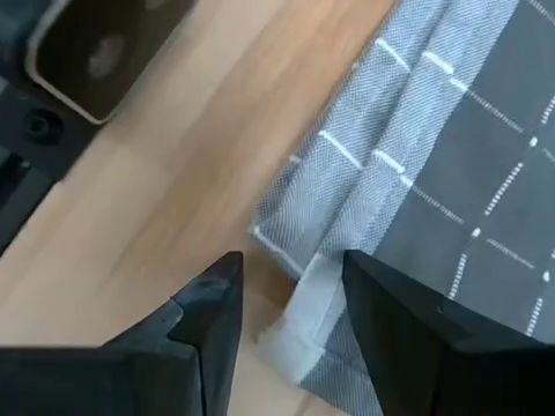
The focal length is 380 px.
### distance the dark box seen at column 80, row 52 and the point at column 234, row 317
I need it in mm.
64 mm

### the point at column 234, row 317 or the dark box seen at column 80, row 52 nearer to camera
the dark box seen at column 80, row 52

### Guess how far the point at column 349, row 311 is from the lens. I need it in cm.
10.1 cm

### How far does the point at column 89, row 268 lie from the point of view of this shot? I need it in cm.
9.9 cm

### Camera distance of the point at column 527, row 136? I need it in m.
0.125 m

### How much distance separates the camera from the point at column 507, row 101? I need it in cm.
12.2 cm

